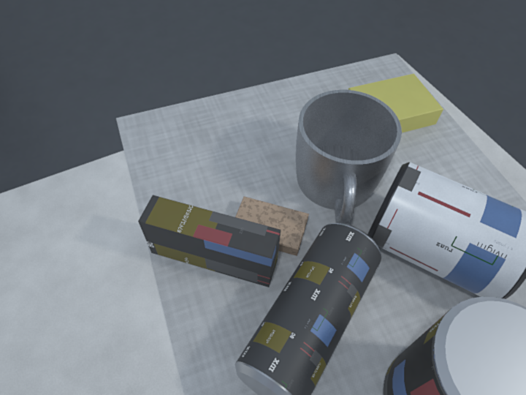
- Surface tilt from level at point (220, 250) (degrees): 90
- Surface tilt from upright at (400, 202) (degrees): 57
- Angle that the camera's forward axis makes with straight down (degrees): 35
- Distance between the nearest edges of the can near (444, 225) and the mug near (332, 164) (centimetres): 0.9
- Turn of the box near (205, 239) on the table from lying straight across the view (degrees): 17
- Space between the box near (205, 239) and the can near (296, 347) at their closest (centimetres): 1.5
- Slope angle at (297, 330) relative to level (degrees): 0
